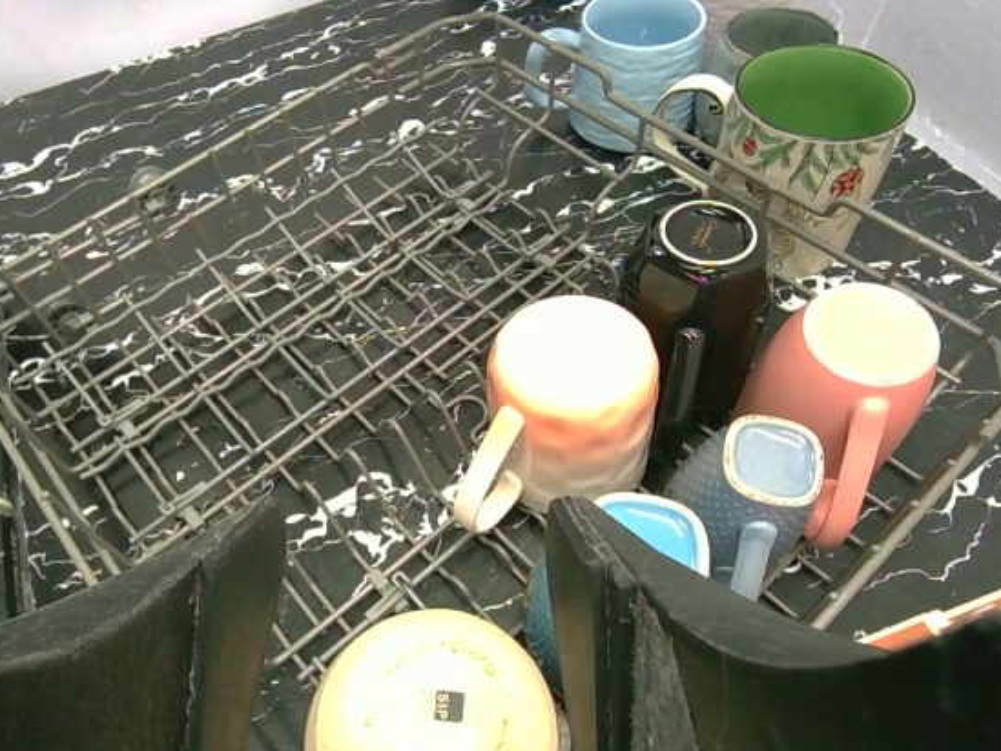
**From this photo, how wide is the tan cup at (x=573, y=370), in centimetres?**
Approximately 8.3 cm

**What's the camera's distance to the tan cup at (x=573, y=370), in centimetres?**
Approximately 33.5 cm

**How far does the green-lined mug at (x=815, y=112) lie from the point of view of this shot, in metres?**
Approximately 0.459 m

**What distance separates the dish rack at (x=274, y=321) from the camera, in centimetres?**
Approximately 50.7 cm

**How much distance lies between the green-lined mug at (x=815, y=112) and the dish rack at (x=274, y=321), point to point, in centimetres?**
Approximately 38.6 cm

